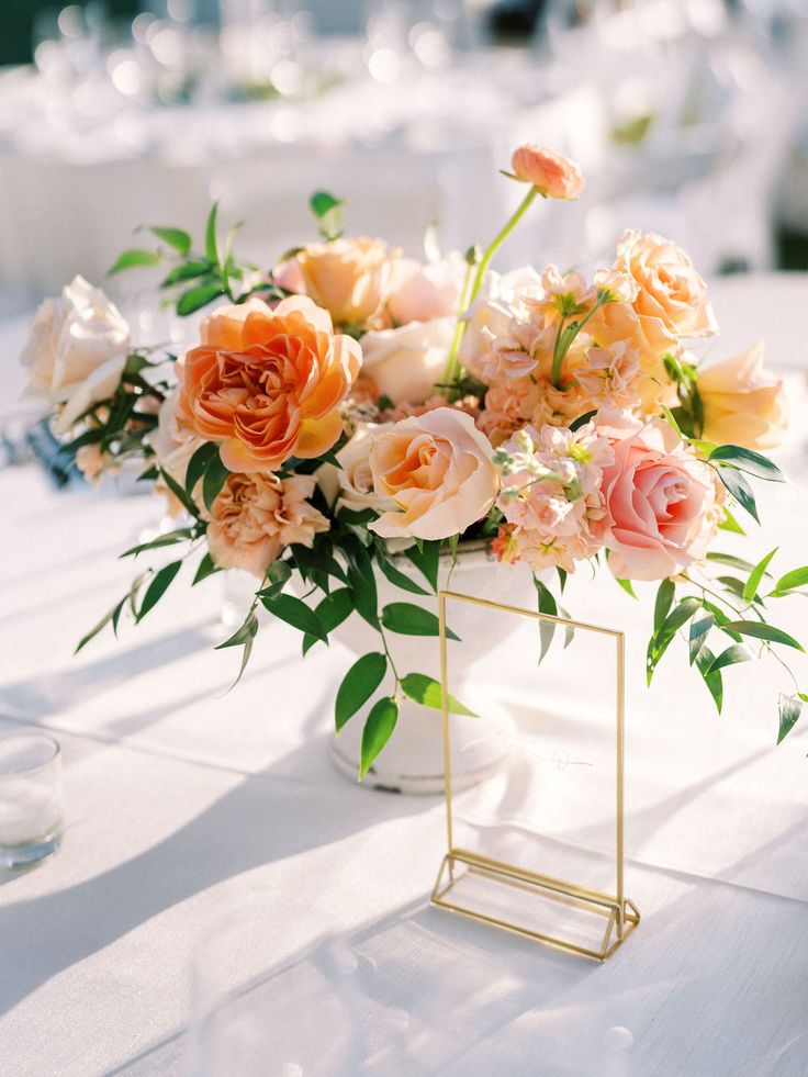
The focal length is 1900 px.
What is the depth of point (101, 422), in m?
1.115
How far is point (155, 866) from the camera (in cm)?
106.9
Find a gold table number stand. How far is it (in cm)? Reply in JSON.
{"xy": [524, 877], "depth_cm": 102.2}
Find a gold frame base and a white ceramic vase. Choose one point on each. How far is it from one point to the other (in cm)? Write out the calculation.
Gold frame base: pixel (549, 888), depth ≈ 101.4 cm
White ceramic vase: pixel (424, 658), depth ≈ 109.2 cm
Difference in the image plane ≈ 13.5 cm
Depth difference = 109.2 - 101.4 = 7.8 cm
Distance = √(difference in the image plane² + depth difference²) = √(13.5² + 7.8²) = 15.6 cm
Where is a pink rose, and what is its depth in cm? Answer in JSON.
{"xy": [654, 498], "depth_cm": 89.7}
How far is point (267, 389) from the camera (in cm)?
96.0
